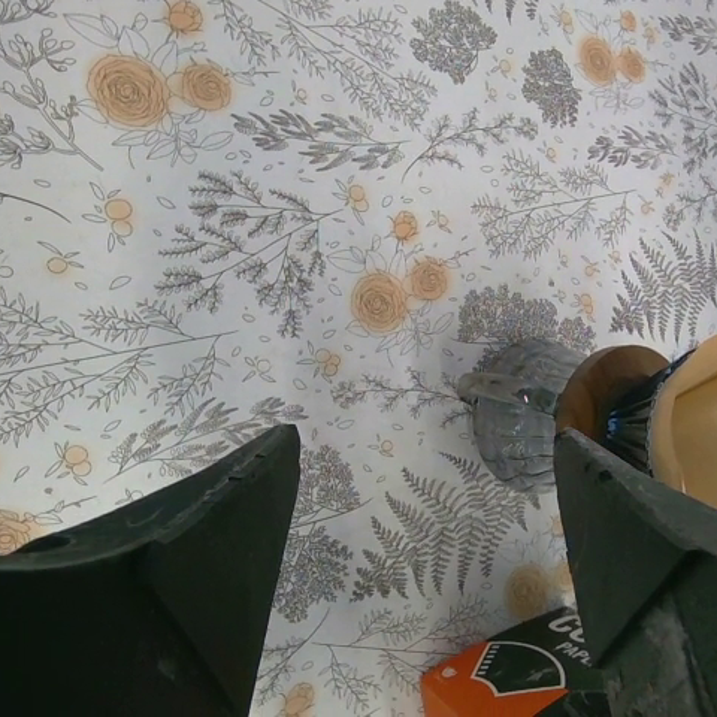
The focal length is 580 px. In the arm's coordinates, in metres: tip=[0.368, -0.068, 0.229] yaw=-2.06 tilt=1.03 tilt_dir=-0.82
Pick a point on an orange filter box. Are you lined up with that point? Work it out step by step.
Orange filter box: at (534, 668)
Going straight down, the gripper lands at: (250, 420)
Error right in the image ≈ 0.172 m
Error up in the image ≈ -0.157 m
Image right, in the arm's axes = (cos(yaw), sin(yaw)) = (cos(-2.06), sin(-2.06)) = (-0.470, -0.883)
Image up, in the arm's axes = (-sin(yaw), cos(yaw)) = (0.883, -0.470)
Move = error right × image right + error up × image up = 0.172 × (-0.470, -0.883) + (-0.157) × (0.883, -0.470) = (-0.219, -0.078) m
Target = tip + move = (0.368, -0.068) + (-0.219, -0.078) = (0.149, -0.146) m
Distance to move = √((-0.219)² + (-0.078)²) = 0.232 m
Lined up (within 0.02 m)? 0.232 ≥ 0.02, so no
